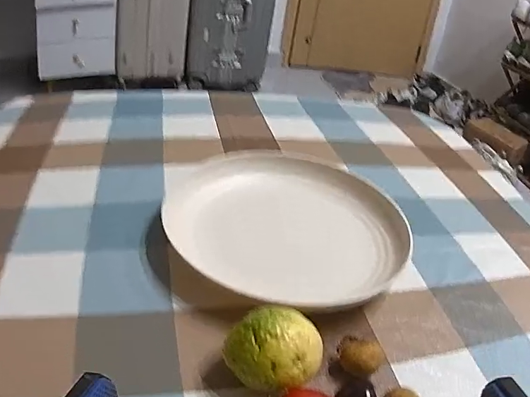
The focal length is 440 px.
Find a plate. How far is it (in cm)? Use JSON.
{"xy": [279, 228], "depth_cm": 35.9}
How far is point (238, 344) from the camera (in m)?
0.220
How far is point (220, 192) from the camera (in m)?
0.377
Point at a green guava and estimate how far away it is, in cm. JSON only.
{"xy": [274, 349], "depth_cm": 21.5}
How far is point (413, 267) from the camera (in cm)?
35.6
